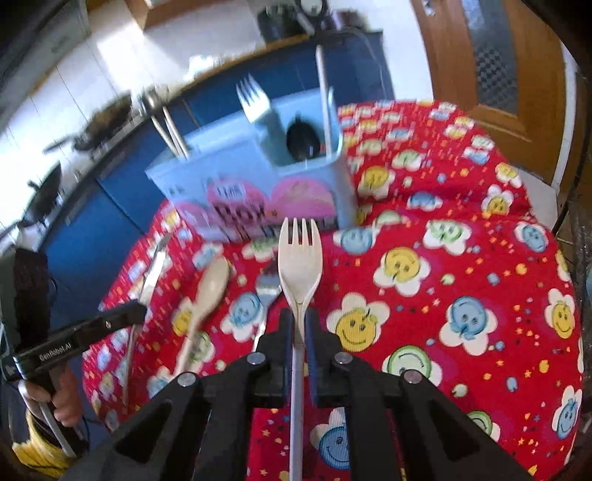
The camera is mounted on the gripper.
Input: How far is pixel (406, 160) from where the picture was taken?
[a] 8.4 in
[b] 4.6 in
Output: [a]
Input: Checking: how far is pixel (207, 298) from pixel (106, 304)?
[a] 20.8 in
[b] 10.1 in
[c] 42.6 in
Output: [b]
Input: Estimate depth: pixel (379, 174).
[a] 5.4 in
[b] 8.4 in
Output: [b]
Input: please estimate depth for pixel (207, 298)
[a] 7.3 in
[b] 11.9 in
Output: [a]
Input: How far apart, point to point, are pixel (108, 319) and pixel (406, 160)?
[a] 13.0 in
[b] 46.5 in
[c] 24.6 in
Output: [a]
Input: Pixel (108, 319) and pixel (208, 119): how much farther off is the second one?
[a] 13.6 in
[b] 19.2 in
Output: [b]
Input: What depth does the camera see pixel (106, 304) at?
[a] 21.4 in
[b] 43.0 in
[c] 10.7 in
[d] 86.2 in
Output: [c]
